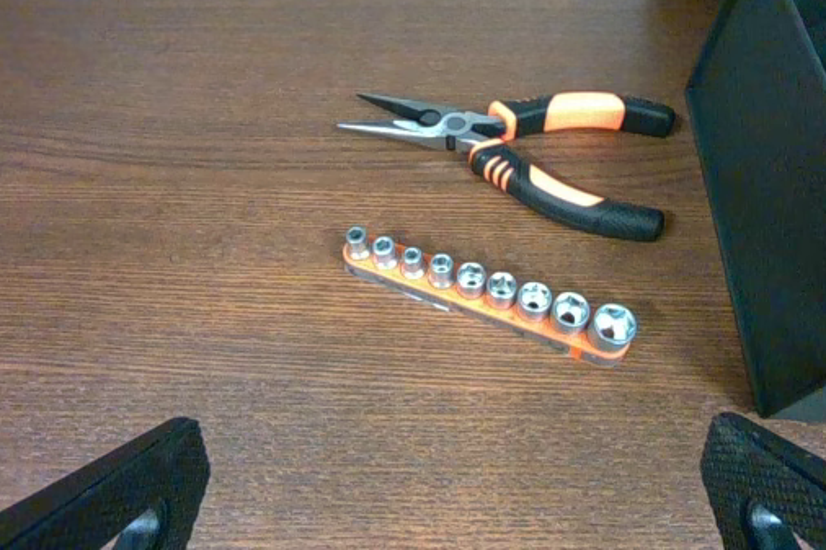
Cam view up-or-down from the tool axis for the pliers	up
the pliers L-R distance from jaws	5 millimeters to the left
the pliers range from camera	261 millimeters
